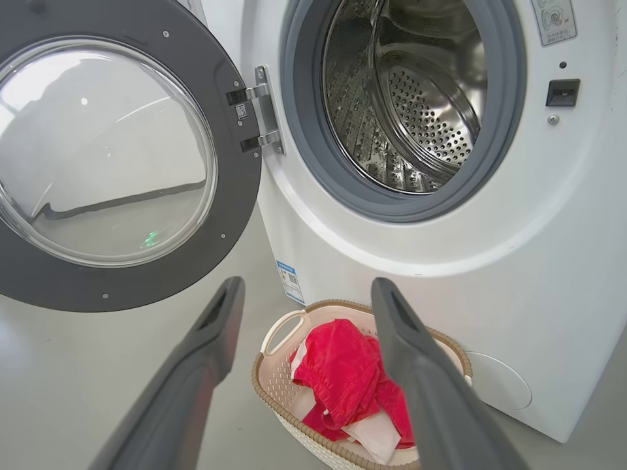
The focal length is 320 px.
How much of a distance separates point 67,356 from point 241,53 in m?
0.824

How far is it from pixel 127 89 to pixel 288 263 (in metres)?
0.443

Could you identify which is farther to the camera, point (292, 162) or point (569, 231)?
point (292, 162)

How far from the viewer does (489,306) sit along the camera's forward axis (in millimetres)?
405

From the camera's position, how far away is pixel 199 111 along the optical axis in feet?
1.503

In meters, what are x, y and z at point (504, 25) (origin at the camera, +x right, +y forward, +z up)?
(0.163, 0.275, 0.179)

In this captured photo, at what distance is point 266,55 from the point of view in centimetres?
47.3

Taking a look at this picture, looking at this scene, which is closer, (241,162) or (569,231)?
(569,231)

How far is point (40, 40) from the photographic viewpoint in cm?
33.4

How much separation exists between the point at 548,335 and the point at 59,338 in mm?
1071

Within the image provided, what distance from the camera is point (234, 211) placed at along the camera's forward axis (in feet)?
1.773

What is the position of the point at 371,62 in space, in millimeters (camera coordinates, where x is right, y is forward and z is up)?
(120, 665, 358)

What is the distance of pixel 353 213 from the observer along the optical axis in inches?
20.48

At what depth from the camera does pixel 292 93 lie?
19.15 inches

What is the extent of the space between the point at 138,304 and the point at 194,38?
40.1cm

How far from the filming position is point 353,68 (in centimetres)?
64.4

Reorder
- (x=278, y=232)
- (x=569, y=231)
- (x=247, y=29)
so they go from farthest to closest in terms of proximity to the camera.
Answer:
(x=278, y=232) > (x=247, y=29) > (x=569, y=231)

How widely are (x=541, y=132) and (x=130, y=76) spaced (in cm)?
46.7

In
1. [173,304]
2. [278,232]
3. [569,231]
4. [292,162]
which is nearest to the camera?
[569,231]

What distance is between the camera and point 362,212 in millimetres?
505

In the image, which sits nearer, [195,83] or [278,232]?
[195,83]

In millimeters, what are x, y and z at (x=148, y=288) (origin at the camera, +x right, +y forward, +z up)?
(-261, 490, -84)

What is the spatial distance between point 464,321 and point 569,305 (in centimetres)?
13.2
